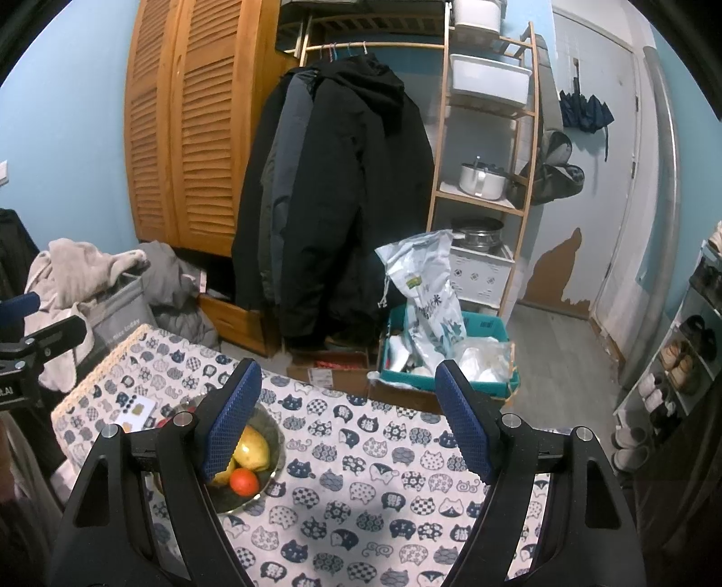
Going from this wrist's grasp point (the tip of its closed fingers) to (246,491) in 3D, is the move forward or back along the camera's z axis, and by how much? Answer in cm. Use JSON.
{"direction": "forward", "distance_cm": 17.5}

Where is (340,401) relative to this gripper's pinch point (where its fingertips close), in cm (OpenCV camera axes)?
(-1.7, 16.4, 35.7)

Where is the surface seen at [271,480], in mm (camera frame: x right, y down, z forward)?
(-120, 292, 349)

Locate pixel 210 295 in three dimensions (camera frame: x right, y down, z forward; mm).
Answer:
(-581, 12, 1063)

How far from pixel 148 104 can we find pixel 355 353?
4.128ft

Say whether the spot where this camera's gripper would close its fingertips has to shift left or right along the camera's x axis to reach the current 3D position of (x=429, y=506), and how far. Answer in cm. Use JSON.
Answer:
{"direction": "right", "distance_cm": 12.6}

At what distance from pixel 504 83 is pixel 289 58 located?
0.66m

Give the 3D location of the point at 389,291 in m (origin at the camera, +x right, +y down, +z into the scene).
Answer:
(0.107, -0.001, 0.730)

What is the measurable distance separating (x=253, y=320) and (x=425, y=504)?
82.3cm

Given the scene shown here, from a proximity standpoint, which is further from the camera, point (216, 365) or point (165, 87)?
point (165, 87)

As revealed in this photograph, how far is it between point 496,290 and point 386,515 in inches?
27.15

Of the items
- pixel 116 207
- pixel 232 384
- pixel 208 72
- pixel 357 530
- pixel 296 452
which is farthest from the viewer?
pixel 116 207

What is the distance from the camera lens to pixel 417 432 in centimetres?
43.8

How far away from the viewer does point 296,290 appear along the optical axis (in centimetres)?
68.8

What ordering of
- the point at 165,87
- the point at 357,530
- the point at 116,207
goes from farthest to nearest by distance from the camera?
the point at 116,207 > the point at 165,87 > the point at 357,530

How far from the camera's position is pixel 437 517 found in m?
0.31

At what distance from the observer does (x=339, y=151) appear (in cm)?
58.6

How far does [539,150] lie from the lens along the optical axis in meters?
0.62

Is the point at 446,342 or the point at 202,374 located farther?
the point at 446,342

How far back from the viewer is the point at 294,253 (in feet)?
2.09

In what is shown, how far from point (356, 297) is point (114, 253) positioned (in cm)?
114.2

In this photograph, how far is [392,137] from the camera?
0.73 meters

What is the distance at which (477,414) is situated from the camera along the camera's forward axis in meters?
0.08

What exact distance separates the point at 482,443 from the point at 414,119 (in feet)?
3.21

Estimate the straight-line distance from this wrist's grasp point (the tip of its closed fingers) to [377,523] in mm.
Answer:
356

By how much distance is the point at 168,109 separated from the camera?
0.67 metres

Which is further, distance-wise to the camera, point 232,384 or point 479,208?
point 479,208
